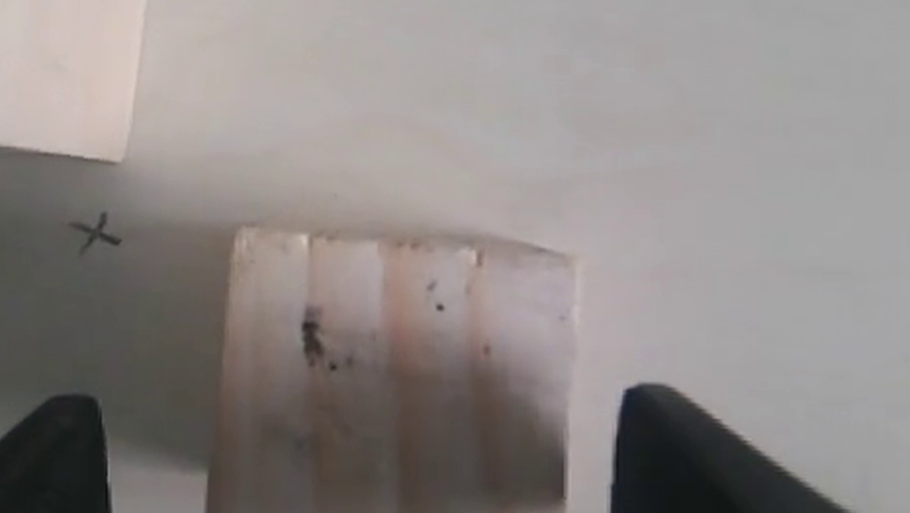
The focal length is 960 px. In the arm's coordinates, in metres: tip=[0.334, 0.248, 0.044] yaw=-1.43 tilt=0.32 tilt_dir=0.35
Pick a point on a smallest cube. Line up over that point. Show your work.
Smallest cube: at (388, 470)
Spot straight below the gripper: (365, 431)
Gap right in the image ≈ 0.003 m
Gap up in the image ≈ -0.006 m
Image right, in the arm's axes = (cos(yaw), sin(yaw)) = (cos(-1.43), sin(-1.43)) = (0.140, -0.990)
Image up, in the arm's axes = (-sin(yaw), cos(yaw)) = (0.990, 0.140)
Move = gap right × image right + gap up × image up = 0.003 × (0.140, -0.990) + (-0.006) × (0.990, 0.140) = (-0.006, -0.004) m
Goal = tip + move = (0.334, 0.248) + (-0.006, -0.004) = (0.328, 0.244) m
Distance to move = √((-0.006)² + (-0.004)²) = 0.007 m
Lined up before moving (within 0.02 m)? 0.007 < 0.02, so yes
